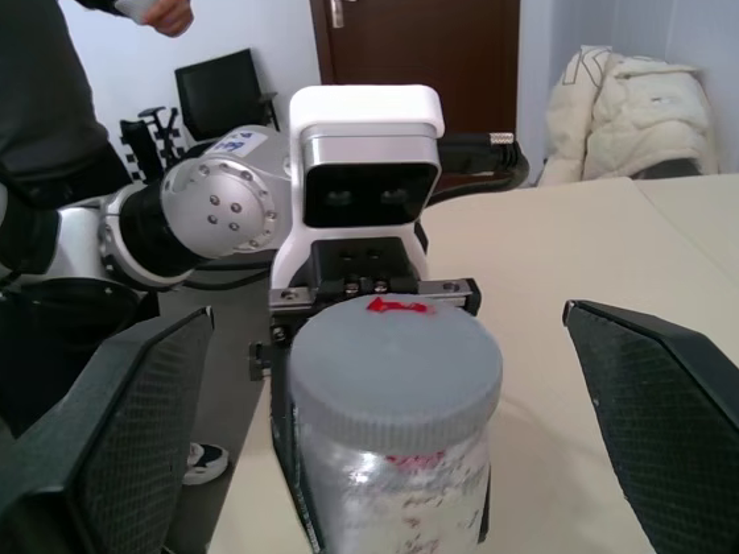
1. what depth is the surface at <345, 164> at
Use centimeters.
15 cm.
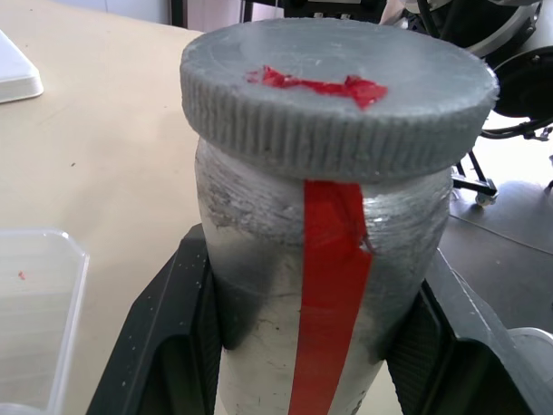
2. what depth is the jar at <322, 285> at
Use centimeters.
6 cm.
